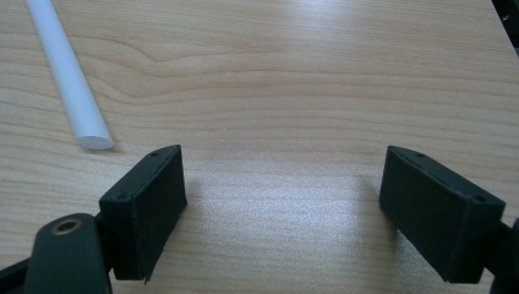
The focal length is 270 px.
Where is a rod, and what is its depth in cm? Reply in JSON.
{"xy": [66, 76], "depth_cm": 12.5}
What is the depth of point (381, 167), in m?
0.114
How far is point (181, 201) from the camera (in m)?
0.096
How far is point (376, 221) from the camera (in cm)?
10.2
